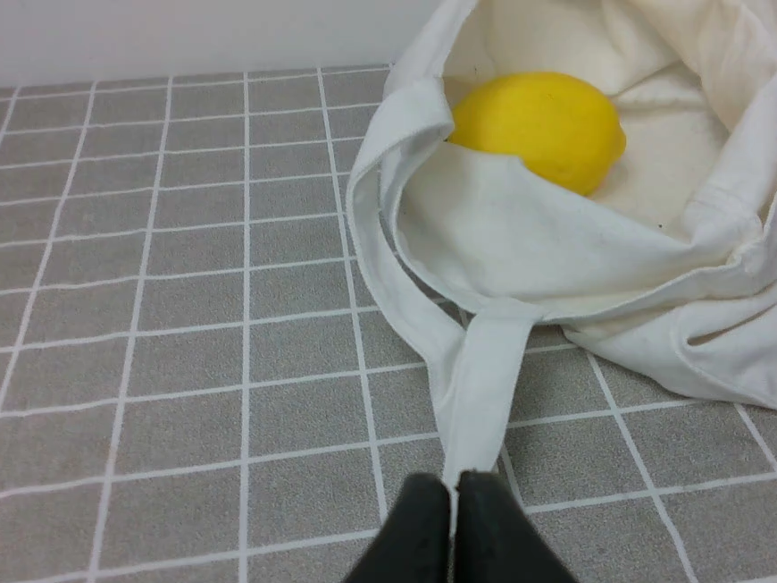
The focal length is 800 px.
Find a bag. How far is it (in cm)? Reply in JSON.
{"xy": [664, 265], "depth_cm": 29.3}
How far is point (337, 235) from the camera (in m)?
0.395
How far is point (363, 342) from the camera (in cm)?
33.8
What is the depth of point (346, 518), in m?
0.273
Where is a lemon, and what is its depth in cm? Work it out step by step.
Position in the image: (537, 117)
Edge pixels: (470, 92), (621, 153)
Size in pixels = sqrt((621 - 470)^2 + (153 - 92)^2) = 163 px
Actual size ≈ 7.8 cm
Distance = focal length * actual size / size in pixels = 800 * 7.8 / 163 = 38.3 cm
